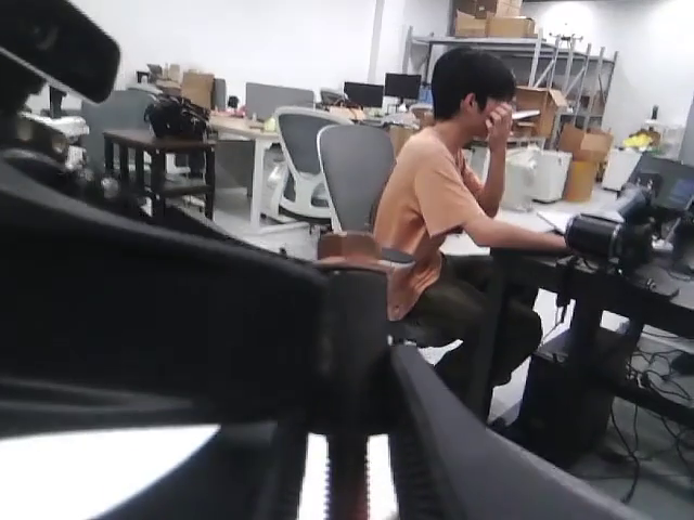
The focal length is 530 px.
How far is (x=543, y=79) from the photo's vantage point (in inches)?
248.70

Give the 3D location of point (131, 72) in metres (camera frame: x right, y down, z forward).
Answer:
(-1.793, -1.368, 4.458)

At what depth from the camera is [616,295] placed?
49.08 inches

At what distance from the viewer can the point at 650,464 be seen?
1.751 meters

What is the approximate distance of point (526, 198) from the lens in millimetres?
5619

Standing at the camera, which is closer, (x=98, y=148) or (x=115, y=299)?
(x=115, y=299)

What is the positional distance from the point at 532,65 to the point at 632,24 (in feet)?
3.886

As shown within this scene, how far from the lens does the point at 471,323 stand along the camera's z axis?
5.282 feet

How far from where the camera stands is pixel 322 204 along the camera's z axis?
2888mm

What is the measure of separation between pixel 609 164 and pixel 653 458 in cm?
545.2

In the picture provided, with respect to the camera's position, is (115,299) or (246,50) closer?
(115,299)

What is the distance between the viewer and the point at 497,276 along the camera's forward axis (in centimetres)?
146.1

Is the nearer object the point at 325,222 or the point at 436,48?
the point at 325,222

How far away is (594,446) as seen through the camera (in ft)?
5.946

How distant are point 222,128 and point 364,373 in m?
4.121

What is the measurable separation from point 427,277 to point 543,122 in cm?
463.0

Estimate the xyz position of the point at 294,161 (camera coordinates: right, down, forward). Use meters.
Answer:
(-0.287, -0.401, 2.847)

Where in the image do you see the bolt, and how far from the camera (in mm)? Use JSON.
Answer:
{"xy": [348, 247], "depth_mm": 117}
